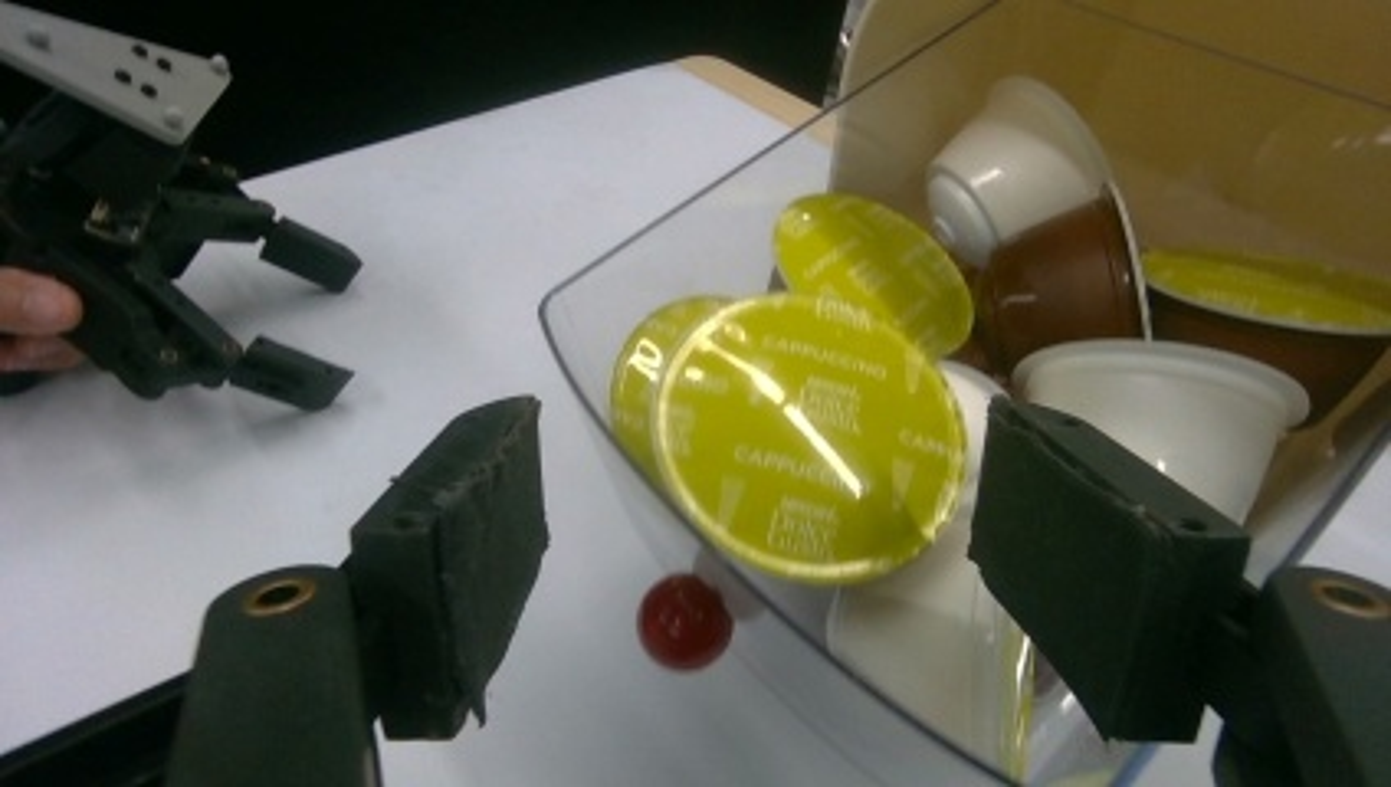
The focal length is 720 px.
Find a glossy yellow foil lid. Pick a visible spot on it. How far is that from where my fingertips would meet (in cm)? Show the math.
Where the fingertips would meet: at (750, 434), depth ~ 11.2 cm
Glossy yellow foil lid: at (808, 434), depth ~ 12.3 cm
Forward = object depth - fingertip depth = 12.3 - 11.2 = 1.1 cm
Right of the fingertips ~ 1.1 cm
Down from the fingertips ~ 0.1 cm
Distance = sqrt(forward**2 + right**2 + down**2) = sqrt(1.1**2 + 1.1**2 + 0.1**2) = 1.6 cm
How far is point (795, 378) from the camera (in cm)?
12.7
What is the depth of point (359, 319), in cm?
34.9
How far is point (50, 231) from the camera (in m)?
0.242
